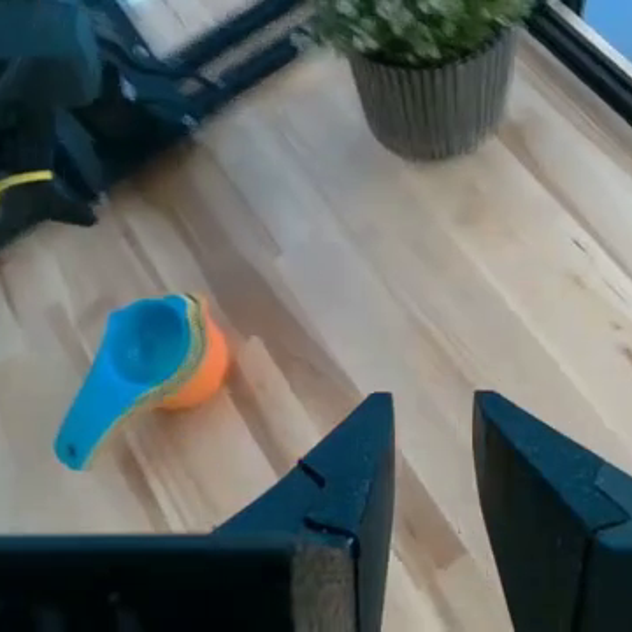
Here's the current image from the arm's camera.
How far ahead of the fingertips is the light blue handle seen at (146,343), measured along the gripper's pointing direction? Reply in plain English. Along the gripper's pointing direction, the light blue handle seen at (146,343) lies ahead of the fingertips by 29.2 cm.
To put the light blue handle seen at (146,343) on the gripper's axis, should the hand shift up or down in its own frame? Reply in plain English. In the gripper frame, the vertical direction toward the light blue handle seen at (146,343) is down.
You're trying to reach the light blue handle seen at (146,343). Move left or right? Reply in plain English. Horizontally, the light blue handle seen at (146,343) is offset from the gripper to the left.
